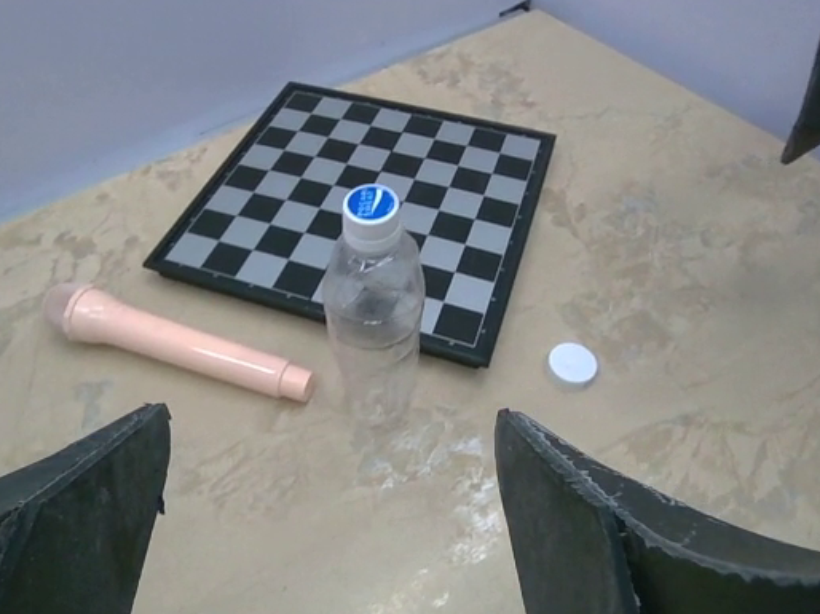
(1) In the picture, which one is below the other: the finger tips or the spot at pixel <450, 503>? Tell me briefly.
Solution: The spot at pixel <450, 503> appears below the finger tips in the picture.
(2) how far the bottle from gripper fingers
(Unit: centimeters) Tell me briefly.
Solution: 20.6 cm away.
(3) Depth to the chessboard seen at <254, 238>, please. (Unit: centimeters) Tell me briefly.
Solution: 57.4 cm from the camera.
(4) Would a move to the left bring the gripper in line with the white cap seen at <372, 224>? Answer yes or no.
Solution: No
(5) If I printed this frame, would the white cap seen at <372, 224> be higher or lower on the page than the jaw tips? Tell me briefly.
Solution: The white cap seen at <372, 224> is higher in the frame.
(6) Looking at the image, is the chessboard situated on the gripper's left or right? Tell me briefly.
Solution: Left!
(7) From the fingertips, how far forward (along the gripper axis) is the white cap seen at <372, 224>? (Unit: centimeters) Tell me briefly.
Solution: Something like 16.5 cm.
